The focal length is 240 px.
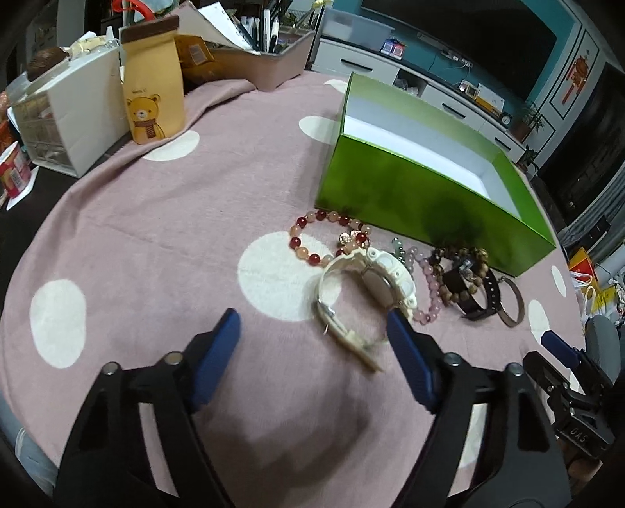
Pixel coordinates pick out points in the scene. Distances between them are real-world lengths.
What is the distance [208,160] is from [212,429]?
22.0cm

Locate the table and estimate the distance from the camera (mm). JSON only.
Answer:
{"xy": [156, 242], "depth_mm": 149}

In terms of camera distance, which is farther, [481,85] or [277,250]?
[481,85]

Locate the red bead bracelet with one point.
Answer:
(324,235)

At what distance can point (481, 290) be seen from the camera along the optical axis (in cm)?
19.9

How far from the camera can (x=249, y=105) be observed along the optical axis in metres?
0.279

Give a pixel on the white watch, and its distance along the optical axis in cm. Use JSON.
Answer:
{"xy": [367, 289], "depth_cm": 17.1}

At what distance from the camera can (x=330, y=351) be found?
14.1 centimetres

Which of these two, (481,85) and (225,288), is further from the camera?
(481,85)

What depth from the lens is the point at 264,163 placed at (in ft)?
0.714

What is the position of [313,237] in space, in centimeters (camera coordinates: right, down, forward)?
(0.1, -0.8, 18.5)

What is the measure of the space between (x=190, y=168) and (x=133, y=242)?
0.292 ft

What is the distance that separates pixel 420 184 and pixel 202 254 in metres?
0.164

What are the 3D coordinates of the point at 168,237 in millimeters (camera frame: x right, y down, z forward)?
(-106, -8, 154)

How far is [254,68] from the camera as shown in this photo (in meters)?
0.284

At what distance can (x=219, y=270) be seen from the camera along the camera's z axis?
152mm

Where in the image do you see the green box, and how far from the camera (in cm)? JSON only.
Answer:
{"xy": [410, 195], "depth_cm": 17.0}

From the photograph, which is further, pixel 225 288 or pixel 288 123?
pixel 288 123

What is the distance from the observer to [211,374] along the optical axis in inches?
2.90

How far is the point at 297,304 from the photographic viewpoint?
15.3cm

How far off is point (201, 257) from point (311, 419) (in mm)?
127

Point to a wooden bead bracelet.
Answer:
(461, 274)

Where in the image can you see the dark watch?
(475, 293)
